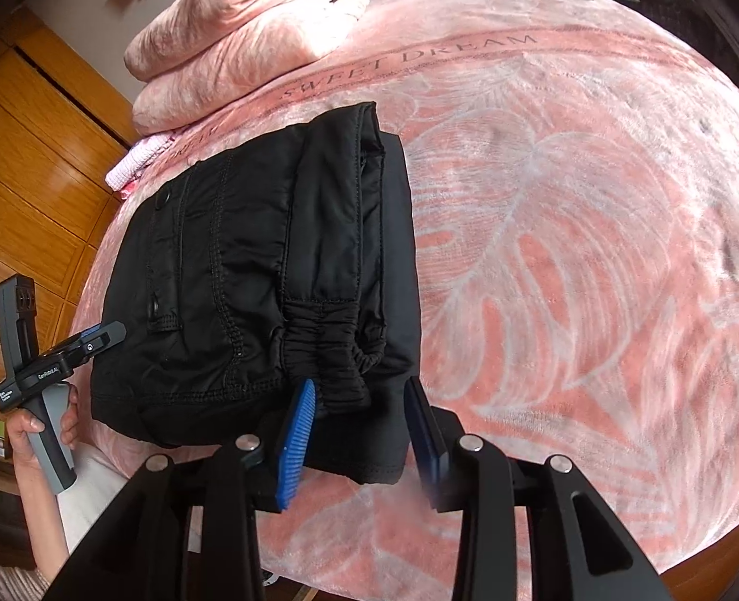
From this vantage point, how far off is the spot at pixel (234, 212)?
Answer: 15.4 cm.
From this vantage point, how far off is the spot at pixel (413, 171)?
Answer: 23.1 cm.
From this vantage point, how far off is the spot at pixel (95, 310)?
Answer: 43.5 cm.
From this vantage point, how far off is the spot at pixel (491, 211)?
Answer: 18.9 cm.
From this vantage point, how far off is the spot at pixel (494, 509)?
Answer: 5.1 cm.
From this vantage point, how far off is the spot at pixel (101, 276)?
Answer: 49.8 cm.
